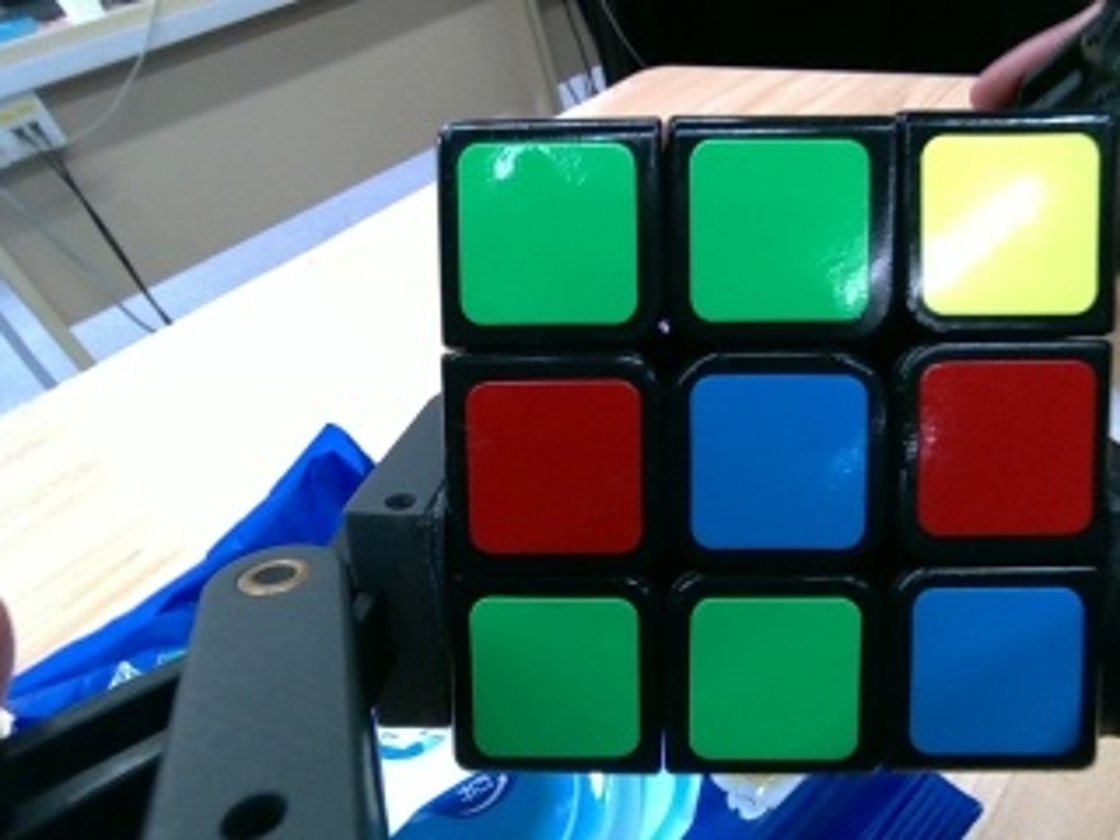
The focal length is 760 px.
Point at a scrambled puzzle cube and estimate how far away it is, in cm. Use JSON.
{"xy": [778, 306], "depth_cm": 6.6}
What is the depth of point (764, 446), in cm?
6.7
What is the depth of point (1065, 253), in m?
0.065
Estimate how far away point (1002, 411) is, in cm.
6.6
